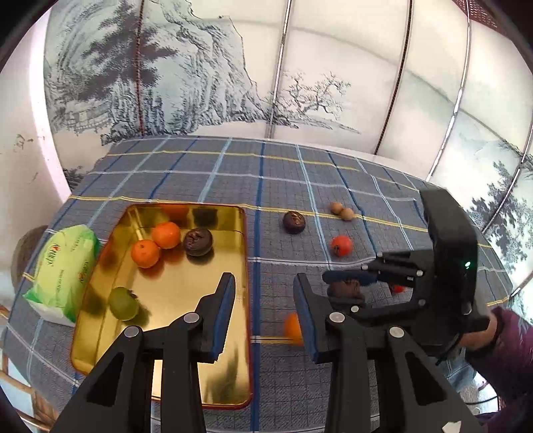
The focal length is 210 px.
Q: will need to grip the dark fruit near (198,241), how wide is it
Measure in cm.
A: 4.1 centimeters
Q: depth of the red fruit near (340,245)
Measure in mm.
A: 284 millimeters
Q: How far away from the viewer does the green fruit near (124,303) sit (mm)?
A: 171 millimeters
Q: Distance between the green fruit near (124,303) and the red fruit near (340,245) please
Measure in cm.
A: 29.0 centimeters
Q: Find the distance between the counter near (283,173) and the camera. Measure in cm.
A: 46.2 centimeters
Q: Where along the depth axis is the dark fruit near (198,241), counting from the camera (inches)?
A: 10.1 inches
